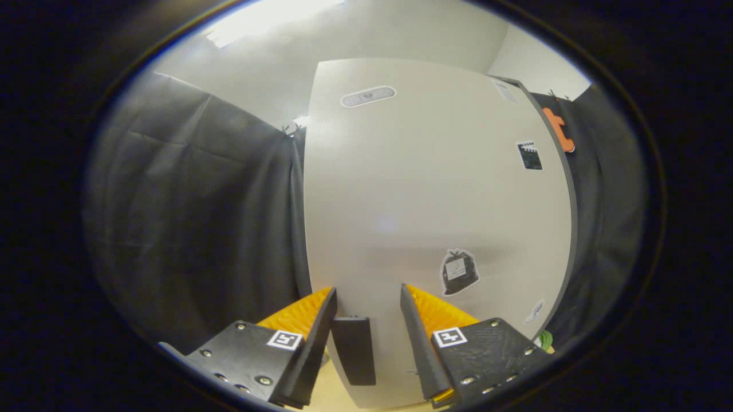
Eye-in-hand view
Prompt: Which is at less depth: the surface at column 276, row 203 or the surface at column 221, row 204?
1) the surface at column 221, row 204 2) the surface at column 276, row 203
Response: 1

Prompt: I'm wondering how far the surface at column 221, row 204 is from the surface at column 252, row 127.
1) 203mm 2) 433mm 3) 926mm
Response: 2

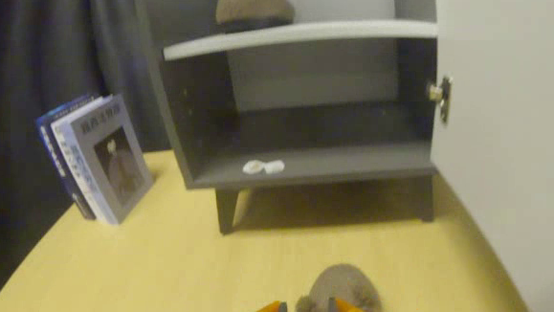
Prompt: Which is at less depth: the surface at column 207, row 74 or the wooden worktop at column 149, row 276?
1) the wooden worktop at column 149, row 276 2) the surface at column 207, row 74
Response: 1

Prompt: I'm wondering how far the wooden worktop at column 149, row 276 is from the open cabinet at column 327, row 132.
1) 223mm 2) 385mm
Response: 2

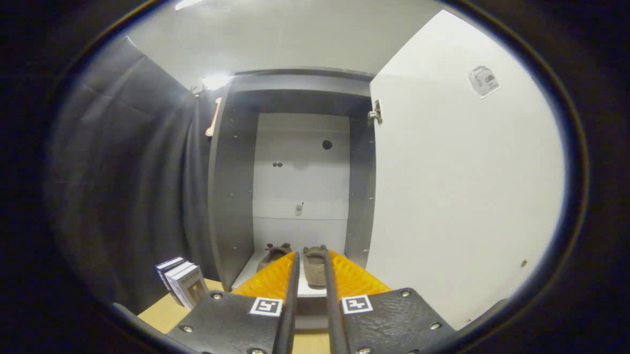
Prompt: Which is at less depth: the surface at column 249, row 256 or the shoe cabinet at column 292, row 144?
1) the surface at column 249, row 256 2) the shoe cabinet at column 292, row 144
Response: 1

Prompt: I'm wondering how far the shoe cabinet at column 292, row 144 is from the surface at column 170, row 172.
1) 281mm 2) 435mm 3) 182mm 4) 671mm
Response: 4

